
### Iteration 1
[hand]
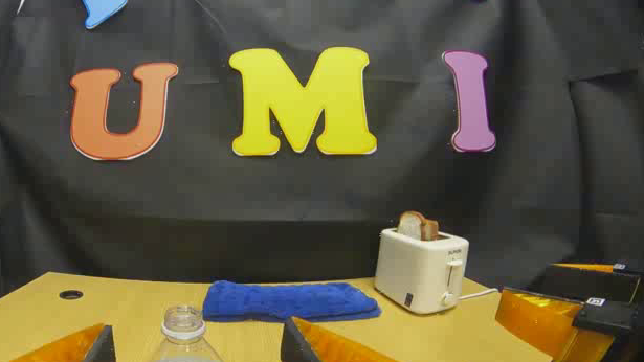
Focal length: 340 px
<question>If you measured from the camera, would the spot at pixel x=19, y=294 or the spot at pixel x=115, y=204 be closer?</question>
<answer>I'd say the spot at pixel x=19, y=294.</answer>

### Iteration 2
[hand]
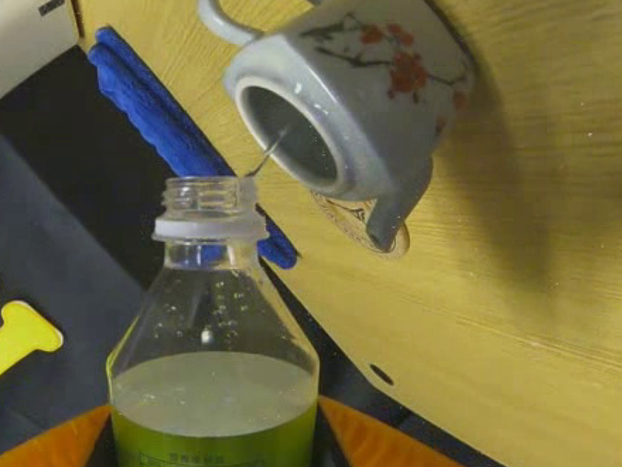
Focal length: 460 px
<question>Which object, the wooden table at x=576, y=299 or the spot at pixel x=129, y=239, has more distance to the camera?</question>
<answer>The spot at pixel x=129, y=239 is further.</answer>
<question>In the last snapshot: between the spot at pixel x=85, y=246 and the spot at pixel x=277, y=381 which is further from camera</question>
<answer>It would be the spot at pixel x=85, y=246.</answer>
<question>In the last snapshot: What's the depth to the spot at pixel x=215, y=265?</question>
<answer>Its depth is about 10.8 cm.</answer>
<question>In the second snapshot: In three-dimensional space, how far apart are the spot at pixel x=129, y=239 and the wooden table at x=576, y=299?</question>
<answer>I get 54.2 cm.</answer>
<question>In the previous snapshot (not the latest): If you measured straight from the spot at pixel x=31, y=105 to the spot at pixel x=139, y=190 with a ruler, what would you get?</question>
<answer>Estimated: 41.2 cm.</answer>
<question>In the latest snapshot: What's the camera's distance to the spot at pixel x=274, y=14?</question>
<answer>Close to 18.6 cm.</answer>
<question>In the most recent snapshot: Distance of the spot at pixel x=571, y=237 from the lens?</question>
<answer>16.0 cm.</answer>
